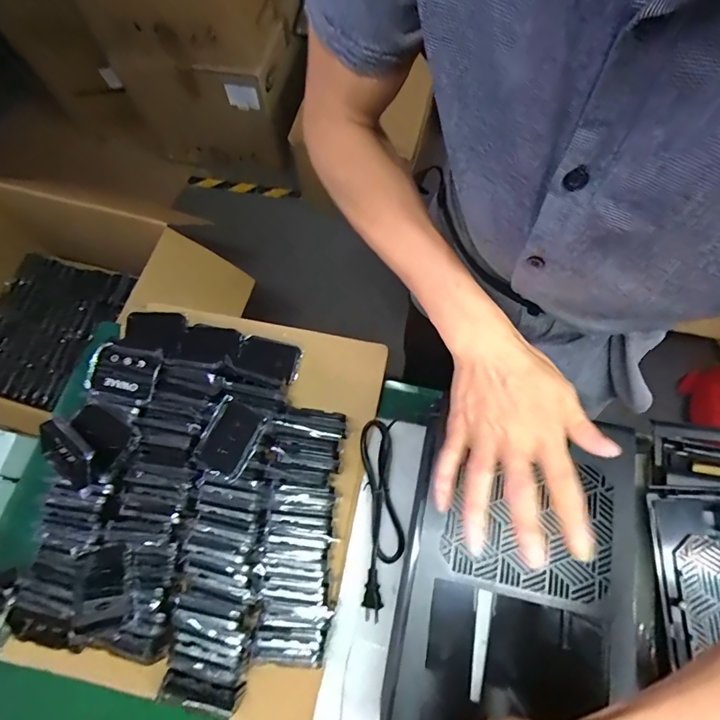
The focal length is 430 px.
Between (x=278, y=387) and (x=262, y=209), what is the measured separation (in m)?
1.219

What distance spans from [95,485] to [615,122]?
2.026 feet

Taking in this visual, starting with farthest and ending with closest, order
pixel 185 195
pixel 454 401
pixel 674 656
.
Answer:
pixel 185 195
pixel 674 656
pixel 454 401

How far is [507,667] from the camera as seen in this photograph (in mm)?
528

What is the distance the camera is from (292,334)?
2.066 ft

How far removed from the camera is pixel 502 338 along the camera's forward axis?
0.354 metres

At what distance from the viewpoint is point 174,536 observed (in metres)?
0.509

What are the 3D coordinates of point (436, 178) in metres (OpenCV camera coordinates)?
(0.091, -0.215, 0.505)

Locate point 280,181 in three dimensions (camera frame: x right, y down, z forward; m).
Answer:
(-0.339, -0.759, 1.804)

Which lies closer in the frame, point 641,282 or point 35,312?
point 641,282

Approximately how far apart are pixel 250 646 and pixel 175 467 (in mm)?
223

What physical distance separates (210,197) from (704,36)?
1.764 metres

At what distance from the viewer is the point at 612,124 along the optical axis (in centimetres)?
19.5

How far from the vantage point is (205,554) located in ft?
1.645

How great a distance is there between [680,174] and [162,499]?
571mm

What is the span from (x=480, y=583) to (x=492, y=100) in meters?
0.398

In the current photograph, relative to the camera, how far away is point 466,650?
505mm

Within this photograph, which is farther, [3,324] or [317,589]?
[3,324]

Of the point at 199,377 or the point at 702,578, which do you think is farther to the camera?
the point at 199,377

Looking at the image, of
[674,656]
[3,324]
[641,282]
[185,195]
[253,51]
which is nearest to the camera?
[641,282]

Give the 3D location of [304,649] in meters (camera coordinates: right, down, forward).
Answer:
(-0.060, 0.312, 0.459)

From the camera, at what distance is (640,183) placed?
0.682 feet

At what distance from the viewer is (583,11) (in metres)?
0.176
